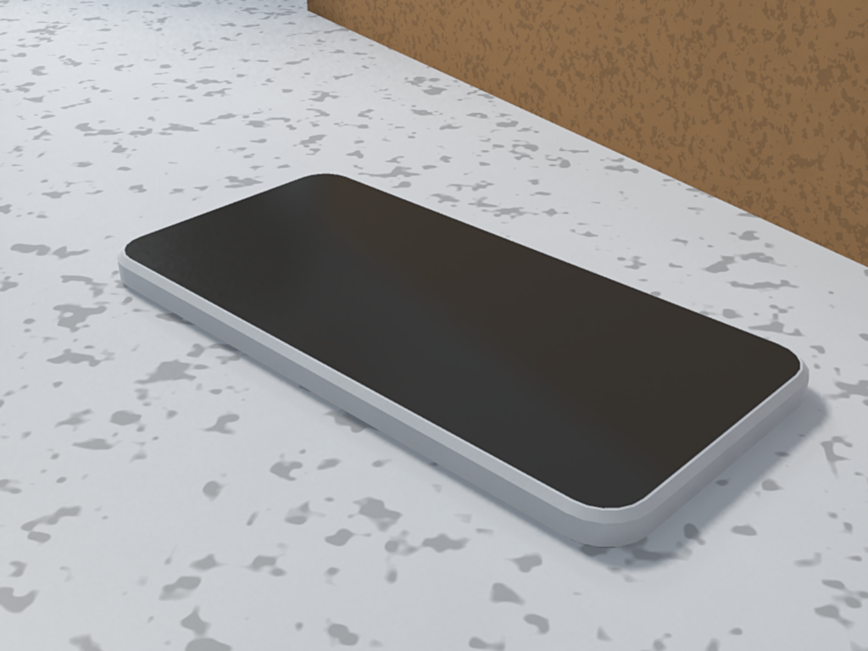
Distance, the phone at (477,350) to point (581,327)?
1: 0.057 m 2: 0.037 m 3: 0.024 m
Answer: 3
what depth is the phone at (477,350) at
1: 0.429 m 2: 0.226 m
Answer: 2
What is the depth value of point (430,26)?
1: 0.096 m 2: 0.414 m 3: 0.046 m 4: 0.200 m
Answer: 2
0.3 m: is point (708,618) farther than that from the camera?
1: No 2: Yes
Answer: 1
How far is point (708,618) from point (838,9)?
1: 0.097 m 2: 0.160 m
Answer: 2
